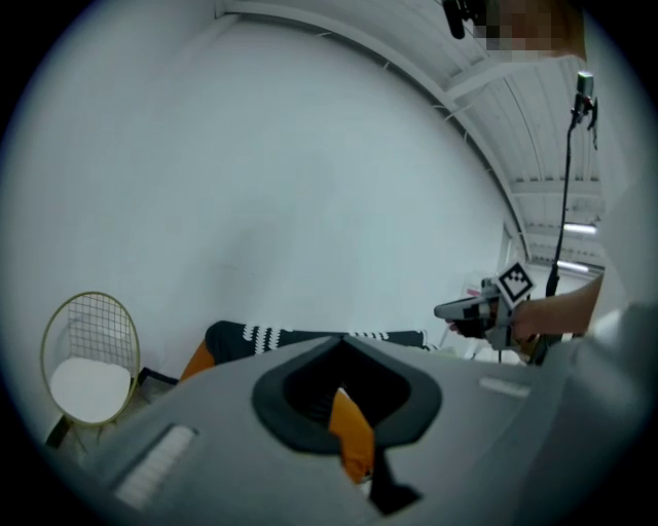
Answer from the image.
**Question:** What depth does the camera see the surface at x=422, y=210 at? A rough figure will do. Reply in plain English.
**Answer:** Looking through the camera, the surface at x=422, y=210 is about 109 cm away.

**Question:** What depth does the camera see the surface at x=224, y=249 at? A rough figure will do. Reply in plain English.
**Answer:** Looking through the camera, the surface at x=224, y=249 is about 68 cm away.

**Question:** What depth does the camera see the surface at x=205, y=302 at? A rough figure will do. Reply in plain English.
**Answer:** Looking through the camera, the surface at x=205, y=302 is about 68 cm away.

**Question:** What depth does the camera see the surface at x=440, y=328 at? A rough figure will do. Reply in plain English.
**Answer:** Looking through the camera, the surface at x=440, y=328 is about 146 cm away.

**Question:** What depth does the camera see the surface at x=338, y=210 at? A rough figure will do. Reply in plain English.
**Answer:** Looking through the camera, the surface at x=338, y=210 is about 87 cm away.

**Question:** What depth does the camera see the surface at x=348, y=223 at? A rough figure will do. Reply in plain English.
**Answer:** Looking through the camera, the surface at x=348, y=223 is about 90 cm away.

